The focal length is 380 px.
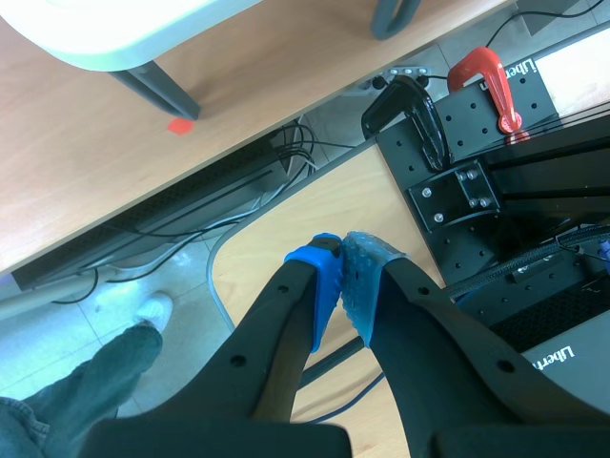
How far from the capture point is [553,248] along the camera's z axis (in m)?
0.32

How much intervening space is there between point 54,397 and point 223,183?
23.42 inches

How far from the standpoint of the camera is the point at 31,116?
0.42 metres

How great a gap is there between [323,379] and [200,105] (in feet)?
1.12

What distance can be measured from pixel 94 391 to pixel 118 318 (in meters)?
0.34

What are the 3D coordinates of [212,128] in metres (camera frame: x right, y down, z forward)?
(-0.108, -0.122, 0.422)

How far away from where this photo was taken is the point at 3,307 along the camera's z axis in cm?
69.3

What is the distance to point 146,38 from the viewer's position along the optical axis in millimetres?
210

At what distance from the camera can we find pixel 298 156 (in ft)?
3.12

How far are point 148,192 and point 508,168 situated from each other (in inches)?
14.56

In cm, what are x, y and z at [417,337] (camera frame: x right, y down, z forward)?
(2.6, 2.4, 8.8)

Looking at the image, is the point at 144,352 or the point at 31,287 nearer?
the point at 31,287

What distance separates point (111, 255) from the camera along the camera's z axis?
0.69m

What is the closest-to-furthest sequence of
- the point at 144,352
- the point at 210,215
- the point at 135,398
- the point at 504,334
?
the point at 504,334 → the point at 210,215 → the point at 144,352 → the point at 135,398

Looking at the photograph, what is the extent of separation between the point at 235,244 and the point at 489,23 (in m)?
1.14

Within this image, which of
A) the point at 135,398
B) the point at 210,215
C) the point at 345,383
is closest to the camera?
the point at 345,383

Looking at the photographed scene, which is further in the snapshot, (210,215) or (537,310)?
(210,215)

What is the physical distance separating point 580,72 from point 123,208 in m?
0.54

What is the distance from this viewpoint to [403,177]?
409mm

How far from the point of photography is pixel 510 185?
12.87 inches

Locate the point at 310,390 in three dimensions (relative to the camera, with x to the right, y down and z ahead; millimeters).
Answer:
(2, 179, 434)

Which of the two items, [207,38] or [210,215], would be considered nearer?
[207,38]

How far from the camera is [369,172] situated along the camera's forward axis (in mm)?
415
